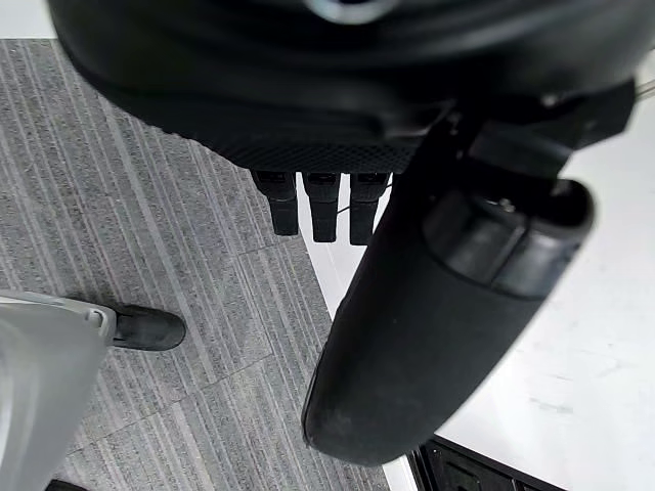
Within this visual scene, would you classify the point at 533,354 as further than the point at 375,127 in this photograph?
Yes

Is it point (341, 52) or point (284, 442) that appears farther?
point (284, 442)

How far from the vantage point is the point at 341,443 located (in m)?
0.065

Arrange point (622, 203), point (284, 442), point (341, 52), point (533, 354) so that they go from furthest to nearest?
point (284, 442) → point (533, 354) → point (622, 203) → point (341, 52)

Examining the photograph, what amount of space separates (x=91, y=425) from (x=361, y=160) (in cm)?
64.0

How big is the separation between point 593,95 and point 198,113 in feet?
0.201

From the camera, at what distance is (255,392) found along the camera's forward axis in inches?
23.87

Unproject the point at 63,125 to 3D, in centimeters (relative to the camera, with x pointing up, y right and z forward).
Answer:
(22.5, -46.4, 50.3)

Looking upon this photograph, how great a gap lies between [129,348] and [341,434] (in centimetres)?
57.3

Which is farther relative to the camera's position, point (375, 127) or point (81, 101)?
point (81, 101)

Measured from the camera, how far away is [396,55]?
0.129 feet

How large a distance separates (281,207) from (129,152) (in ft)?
1.808

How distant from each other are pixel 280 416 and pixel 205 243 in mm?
379

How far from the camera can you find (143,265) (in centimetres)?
53.9

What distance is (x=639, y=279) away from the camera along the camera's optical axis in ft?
0.796

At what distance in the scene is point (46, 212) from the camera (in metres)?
0.481

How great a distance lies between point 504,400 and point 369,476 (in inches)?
18.59

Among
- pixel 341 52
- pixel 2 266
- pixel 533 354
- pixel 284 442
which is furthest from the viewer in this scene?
pixel 284 442

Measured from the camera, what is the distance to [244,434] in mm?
587

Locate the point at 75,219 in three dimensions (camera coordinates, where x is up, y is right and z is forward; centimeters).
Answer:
(6.7, -43.7, 49.8)

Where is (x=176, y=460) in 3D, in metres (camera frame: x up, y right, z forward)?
(-0.349, -0.288, 0.530)

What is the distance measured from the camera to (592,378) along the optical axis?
293 millimetres

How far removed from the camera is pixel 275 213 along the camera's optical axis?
0.520ft
